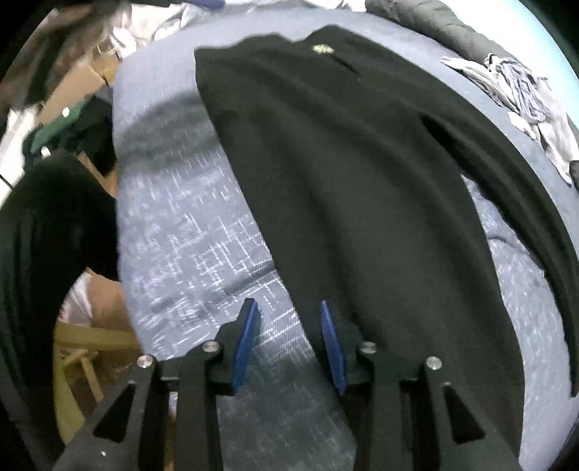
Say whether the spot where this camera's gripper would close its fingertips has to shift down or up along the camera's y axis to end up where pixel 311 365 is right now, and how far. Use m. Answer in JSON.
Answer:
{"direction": "down", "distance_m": 0.031}

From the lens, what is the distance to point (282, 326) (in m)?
0.126

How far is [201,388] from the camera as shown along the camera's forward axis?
57 millimetres

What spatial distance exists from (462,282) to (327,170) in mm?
139

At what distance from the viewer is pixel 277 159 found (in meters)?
0.170

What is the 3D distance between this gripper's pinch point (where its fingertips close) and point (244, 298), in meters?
0.030

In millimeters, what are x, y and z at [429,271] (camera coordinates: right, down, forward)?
(100, 16, 136)

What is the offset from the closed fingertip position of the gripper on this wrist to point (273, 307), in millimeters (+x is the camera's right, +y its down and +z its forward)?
(-11, -1, 2)

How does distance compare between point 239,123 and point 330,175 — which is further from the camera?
point 239,123

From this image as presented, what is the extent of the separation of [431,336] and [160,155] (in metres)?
0.274

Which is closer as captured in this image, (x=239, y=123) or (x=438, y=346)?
(x=438, y=346)

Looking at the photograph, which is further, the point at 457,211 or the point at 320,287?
the point at 457,211

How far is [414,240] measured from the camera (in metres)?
0.145

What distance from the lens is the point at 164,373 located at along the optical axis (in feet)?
0.213

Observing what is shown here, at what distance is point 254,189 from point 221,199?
0.026 metres

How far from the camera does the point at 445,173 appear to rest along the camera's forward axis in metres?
0.171

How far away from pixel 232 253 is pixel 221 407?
10.0 centimetres

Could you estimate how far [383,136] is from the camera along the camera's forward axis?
18.2 cm

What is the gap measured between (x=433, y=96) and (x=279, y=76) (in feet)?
0.726

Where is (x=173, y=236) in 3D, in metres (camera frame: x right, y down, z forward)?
(-0.084, -0.009, 0.147)

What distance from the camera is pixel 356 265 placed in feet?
0.450

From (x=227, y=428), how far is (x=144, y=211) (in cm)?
17.3

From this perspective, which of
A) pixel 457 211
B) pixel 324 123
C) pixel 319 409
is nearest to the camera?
pixel 319 409

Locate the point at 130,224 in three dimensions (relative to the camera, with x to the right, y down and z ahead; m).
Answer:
(-0.133, -0.020, 0.152)

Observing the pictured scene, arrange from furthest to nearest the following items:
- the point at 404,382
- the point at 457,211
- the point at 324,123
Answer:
1. the point at 324,123
2. the point at 457,211
3. the point at 404,382

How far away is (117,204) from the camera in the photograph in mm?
164

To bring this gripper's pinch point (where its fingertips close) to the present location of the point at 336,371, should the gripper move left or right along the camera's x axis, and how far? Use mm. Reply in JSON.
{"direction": "right", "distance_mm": 18}
